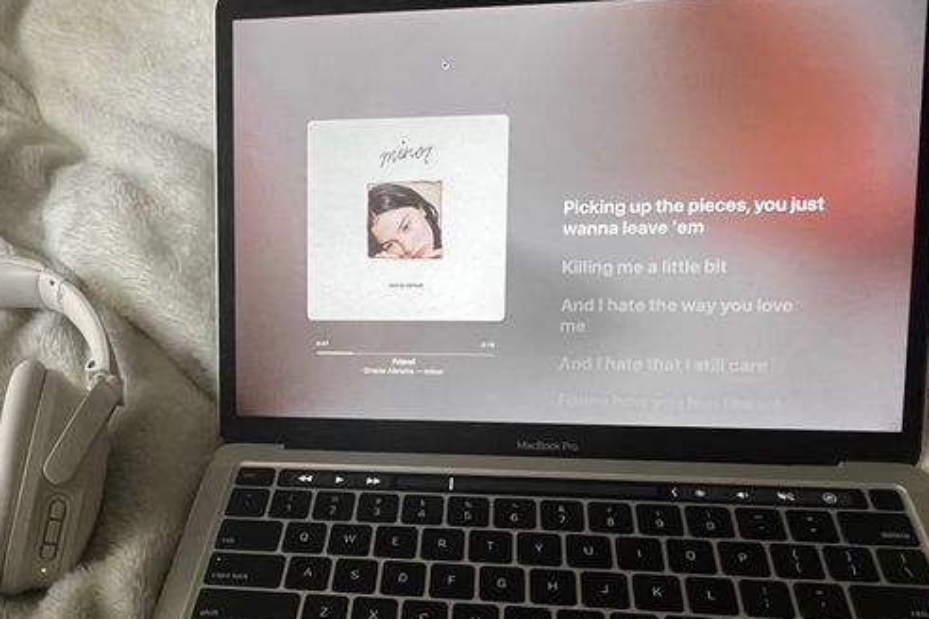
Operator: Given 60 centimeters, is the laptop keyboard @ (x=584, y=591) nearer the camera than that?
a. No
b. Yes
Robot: b. Yes
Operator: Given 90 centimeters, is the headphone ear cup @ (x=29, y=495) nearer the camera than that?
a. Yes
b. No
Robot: a. Yes
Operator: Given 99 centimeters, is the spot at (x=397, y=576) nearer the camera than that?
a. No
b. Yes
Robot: b. Yes
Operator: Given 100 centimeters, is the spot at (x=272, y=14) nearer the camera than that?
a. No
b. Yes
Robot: b. Yes
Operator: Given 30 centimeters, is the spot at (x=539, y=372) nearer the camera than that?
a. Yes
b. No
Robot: b. No
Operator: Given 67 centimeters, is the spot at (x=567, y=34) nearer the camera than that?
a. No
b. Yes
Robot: b. Yes
